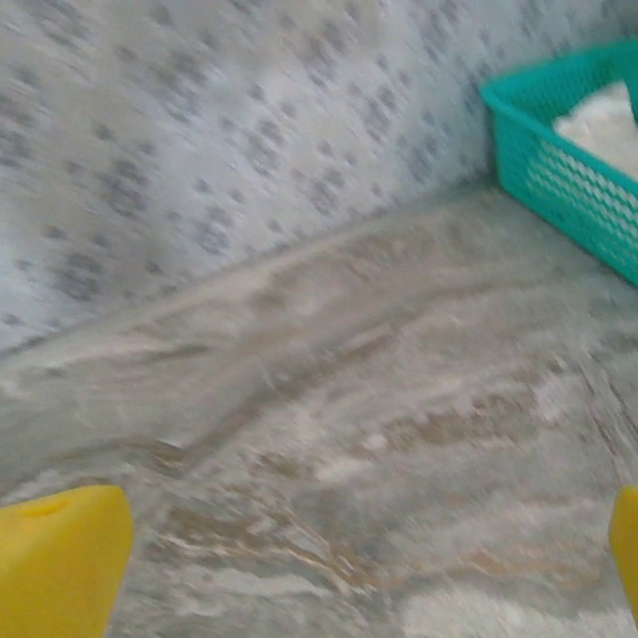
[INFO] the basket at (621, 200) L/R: Right.
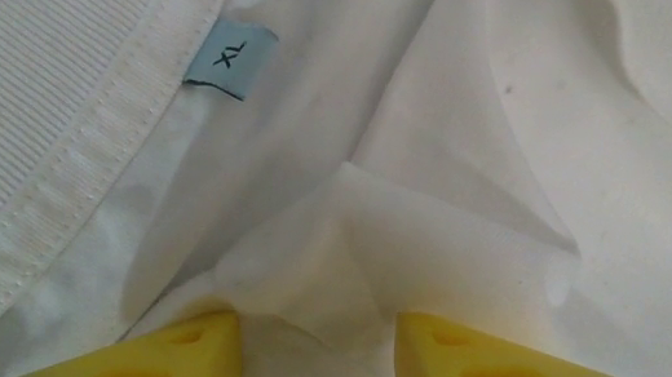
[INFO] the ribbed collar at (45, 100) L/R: Left.
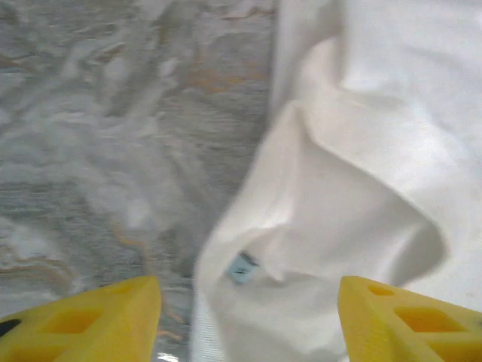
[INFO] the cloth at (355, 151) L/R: Right.
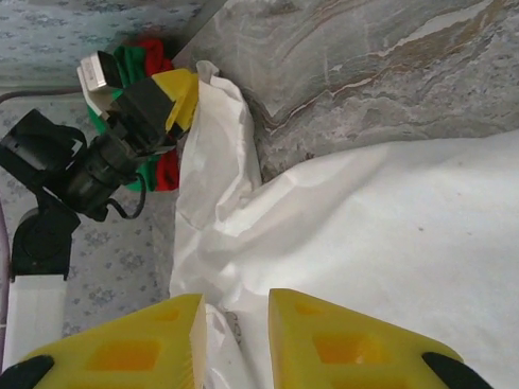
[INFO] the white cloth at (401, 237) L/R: Right.
